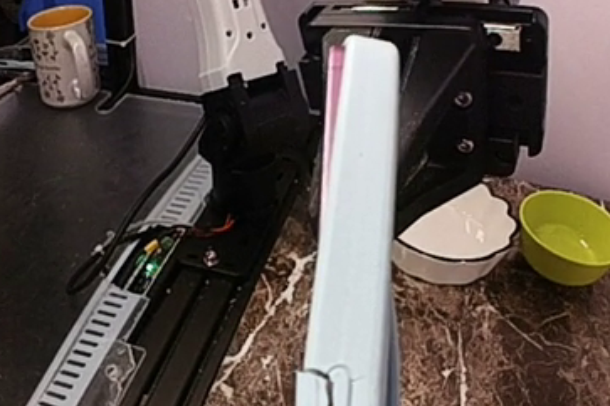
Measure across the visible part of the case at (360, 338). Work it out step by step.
Physical span ≈ 1.3 cm
Edge pixels: (306, 337), (393, 339)
Span in the image = √((393 - 306)² + (339 - 337)²) = 87 px
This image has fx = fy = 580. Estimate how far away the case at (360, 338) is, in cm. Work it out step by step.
Distance from the camera = focal length · physical span / span in the image = 580 · 1.3 / 87 = 8.7 cm
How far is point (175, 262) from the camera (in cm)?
50.6
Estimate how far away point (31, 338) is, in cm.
42.3
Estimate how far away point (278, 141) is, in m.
0.486
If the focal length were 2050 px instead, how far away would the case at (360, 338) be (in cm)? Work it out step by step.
Distance from the camera = focal length · physical span / span in the image = 2050 · 1.3 / 87 = 30.6 cm
